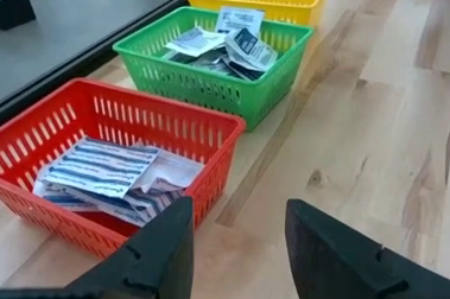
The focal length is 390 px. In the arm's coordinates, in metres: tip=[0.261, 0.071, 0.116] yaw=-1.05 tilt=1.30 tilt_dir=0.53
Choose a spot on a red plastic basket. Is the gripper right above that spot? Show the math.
Red plastic basket: pixel (94, 109)
Spot straight below the gripper: below the picture
Error right in the picture ≈ -0.105 m
Error up in the picture ≈ 0.192 m
Picture right, in the arm's axes = (cos(yaw), sin(yaw)) = (cos(-1.05), sin(-1.05)) = (0.498, -0.867)
Picture up, in the arm's axes = (-sin(yaw), cos(yaw)) = (0.867, 0.498)
Move = error right × picture right + error up × picture up = -0.105 × (0.498, -0.867) + 0.192 × (0.867, 0.498) = (0.114, 0.187) m
Target = tip + move = (0.261, 0.071) + (0.114, 0.187) = (0.375, 0.258) m
Distance to move = √(0.114² + 0.187²) = 0.219 m
Lined up (within 0.02 m)? 0.219 ≥ 0.02, so no
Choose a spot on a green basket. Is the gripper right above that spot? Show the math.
Green basket: pixel (173, 80)
Spot straight below the gripper: below the picture
Error right in the picture ≈ -0.043 m
Error up in the picture ≈ 0.227 m
Picture right, in the arm's axes = (cos(yaw), sin(yaw)) = (cos(-1.05), sin(-1.05)) = (0.498, -0.867)
Picture up, in the arm's axes = (-sin(yaw), cos(yaw)) = (0.867, 0.498)
Move = error right × picture right + error up × picture up = -0.043 × (0.498, -0.867) + 0.227 × (0.867, 0.498) = (0.175, 0.150) m
Target = tip + move = (0.261, 0.071) + (0.175, 0.150) = (0.436, 0.221) m
Distance to move = √(0.175² + 0.150²) = 0.230 m
Lined up (within 0.02 m)? 0.230 ≥ 0.02, so no
